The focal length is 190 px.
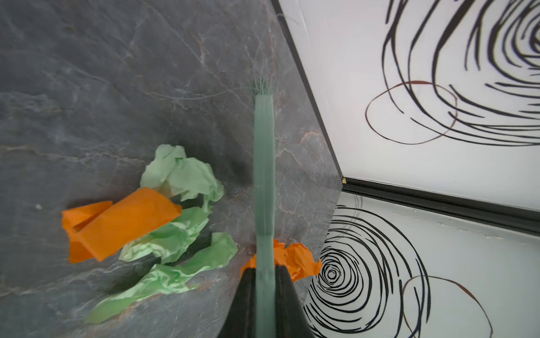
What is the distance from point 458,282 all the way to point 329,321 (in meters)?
0.246

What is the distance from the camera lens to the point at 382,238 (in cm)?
43.1

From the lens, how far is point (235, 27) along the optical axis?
0.586 ft

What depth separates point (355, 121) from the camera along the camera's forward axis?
0.349 metres

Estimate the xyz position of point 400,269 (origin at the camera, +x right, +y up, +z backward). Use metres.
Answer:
(0.281, -0.194, -0.388)

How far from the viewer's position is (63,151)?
104 mm

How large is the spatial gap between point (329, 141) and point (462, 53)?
222 millimetres

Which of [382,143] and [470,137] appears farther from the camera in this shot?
[382,143]

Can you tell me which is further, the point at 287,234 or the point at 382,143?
the point at 382,143

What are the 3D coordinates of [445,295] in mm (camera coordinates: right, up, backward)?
(328, -214, -339)

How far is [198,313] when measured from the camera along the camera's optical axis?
188 mm

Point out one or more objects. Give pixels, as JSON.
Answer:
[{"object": "green brush", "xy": [264, 163]}]

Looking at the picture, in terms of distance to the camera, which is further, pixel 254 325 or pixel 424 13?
pixel 424 13

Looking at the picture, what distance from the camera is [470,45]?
0.202 metres

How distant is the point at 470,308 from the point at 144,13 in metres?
0.567

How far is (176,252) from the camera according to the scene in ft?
0.482

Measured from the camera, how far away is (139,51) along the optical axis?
0.125 meters

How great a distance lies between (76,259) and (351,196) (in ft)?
1.761
